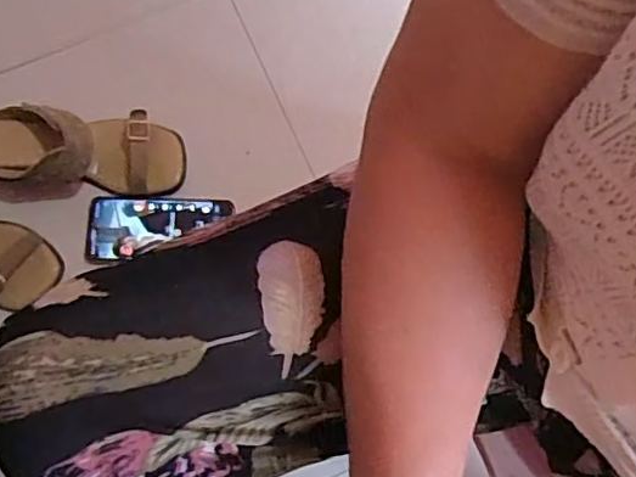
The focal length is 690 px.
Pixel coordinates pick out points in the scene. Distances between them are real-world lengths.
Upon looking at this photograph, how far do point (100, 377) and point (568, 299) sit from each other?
205 mm

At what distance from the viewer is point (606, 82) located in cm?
19.2

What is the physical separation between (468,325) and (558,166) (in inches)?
3.72

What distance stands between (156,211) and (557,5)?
0.670 m

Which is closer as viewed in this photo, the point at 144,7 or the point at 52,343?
the point at 52,343

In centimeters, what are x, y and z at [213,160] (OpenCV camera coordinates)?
(-12.6, -9.4, 83.8)

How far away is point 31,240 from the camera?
0.802m

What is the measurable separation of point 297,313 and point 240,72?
1.998 feet

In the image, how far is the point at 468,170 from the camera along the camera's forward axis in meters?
0.287

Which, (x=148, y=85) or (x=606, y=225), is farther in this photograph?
(x=148, y=85)

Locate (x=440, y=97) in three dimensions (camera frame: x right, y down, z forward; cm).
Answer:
(4.7, -5.4, 26.6)

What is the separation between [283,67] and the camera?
88.7 cm

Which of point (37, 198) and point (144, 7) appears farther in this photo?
point (144, 7)

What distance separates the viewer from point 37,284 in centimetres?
79.0

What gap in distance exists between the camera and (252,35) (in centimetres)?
89.2

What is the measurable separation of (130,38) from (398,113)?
0.684m

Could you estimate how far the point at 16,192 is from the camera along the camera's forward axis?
0.819 metres

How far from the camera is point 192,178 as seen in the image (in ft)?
2.709

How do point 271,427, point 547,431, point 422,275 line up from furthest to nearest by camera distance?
1. point 547,431
2. point 271,427
3. point 422,275

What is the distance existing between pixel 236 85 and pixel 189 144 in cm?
9.9

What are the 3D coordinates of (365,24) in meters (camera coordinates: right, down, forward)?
(0.061, -0.276, 0.901)

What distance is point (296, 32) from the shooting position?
89.8 cm

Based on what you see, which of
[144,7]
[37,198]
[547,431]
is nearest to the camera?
[547,431]
